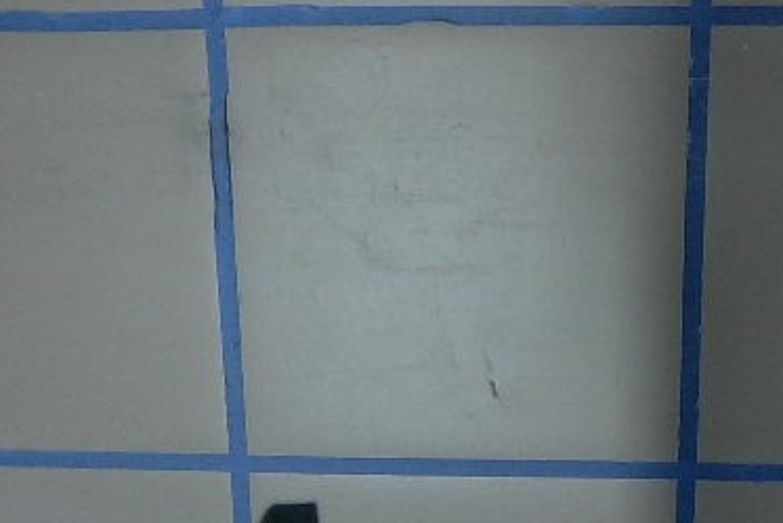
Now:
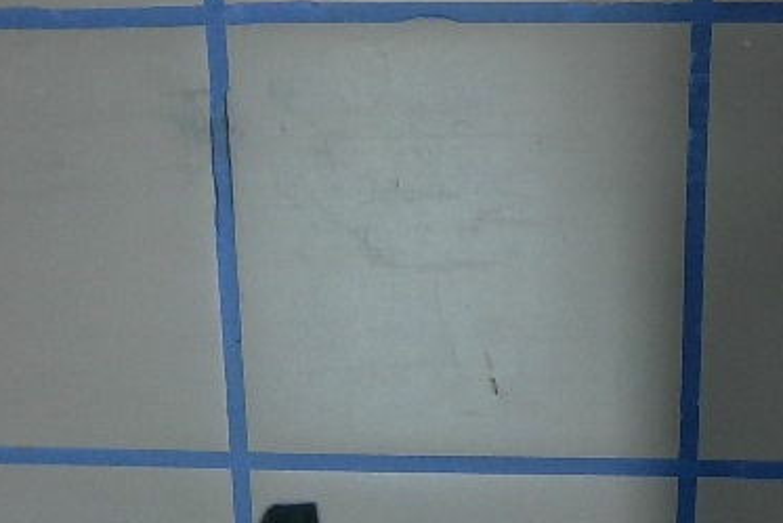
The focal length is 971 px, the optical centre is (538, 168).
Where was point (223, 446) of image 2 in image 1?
[222, 449]
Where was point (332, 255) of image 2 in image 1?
[331, 258]
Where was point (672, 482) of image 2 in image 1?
[671, 484]
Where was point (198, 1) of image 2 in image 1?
[197, 4]
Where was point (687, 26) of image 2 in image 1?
[686, 29]
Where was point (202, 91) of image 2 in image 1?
[201, 94]
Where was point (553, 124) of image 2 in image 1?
[552, 128]
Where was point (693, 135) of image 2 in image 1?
[693, 138]
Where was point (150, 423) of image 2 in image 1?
[149, 426]
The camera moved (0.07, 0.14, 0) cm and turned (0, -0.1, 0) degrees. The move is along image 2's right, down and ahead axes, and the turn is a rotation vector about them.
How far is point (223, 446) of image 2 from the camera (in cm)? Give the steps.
Same point in image 1: (222, 449)
Lens distortion: small
Without the rotation = (222, 449) rotated by (0, 0.1, 0) degrees = (224, 449)
Shift in y = 449 - 446 = 3 px, too small to triangulate
Depth ~ 52.3 cm
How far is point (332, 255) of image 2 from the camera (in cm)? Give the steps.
Same point in image 1: (331, 258)
Lens distortion: small
Without the rotation = (331, 258) rotated by (0, 0.1, 0) degrees = (333, 258)
Shift in y = 258 - 255 = 3 px, too small to triangulate
Depth ~ 50.1 cm
